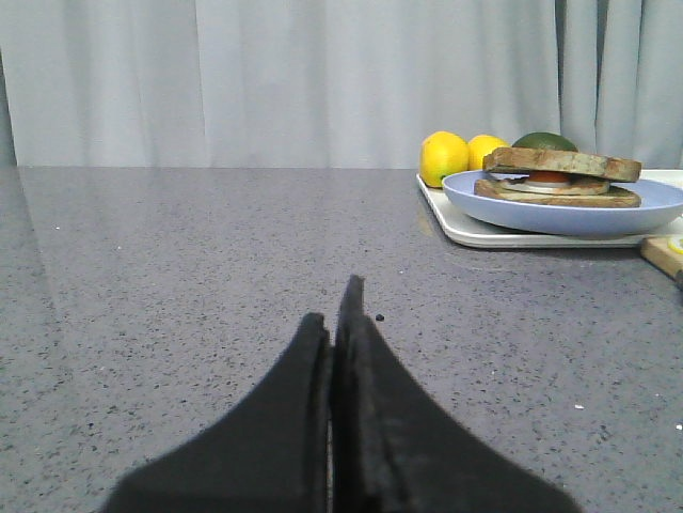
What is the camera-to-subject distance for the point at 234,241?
0.493 metres

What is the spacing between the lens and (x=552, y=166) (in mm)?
493

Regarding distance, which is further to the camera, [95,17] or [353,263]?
[95,17]

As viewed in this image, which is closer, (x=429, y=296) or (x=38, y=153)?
(x=429, y=296)

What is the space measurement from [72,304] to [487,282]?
30.1cm

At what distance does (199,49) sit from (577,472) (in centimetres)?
68.0

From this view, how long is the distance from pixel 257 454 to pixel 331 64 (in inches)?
28.31

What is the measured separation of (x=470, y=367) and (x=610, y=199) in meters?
0.286

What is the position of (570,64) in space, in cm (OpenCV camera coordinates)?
(31.6, -23.2, 73.1)

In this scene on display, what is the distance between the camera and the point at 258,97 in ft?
2.454

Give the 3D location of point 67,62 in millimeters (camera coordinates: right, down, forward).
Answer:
(-381, -236, 733)

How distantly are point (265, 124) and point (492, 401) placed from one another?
1.917 ft

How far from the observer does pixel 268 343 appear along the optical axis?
0.318 m

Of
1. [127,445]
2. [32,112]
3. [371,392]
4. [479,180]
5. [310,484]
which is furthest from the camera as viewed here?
[32,112]

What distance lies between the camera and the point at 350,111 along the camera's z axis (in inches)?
29.84

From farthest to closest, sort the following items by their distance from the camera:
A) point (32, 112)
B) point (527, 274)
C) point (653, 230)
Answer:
point (32, 112), point (653, 230), point (527, 274)

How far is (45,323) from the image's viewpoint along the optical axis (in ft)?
1.126

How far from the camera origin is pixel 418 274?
41.5 cm

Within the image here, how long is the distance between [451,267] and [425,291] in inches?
2.11

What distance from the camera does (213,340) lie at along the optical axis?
1.057 ft

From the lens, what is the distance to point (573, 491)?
220 mm

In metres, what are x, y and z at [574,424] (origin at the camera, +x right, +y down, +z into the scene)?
(0.110, 0.091, 0.249)
